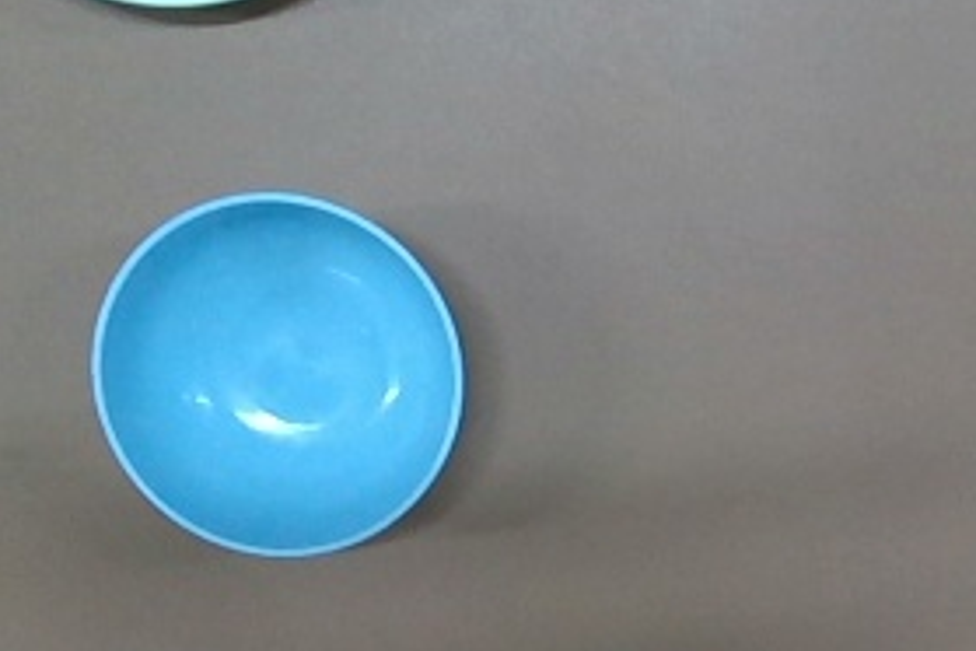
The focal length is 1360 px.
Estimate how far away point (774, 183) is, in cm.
53.8
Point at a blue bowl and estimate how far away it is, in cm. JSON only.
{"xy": [274, 348], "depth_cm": 53.9}
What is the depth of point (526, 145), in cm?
53.2
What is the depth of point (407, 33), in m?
0.521
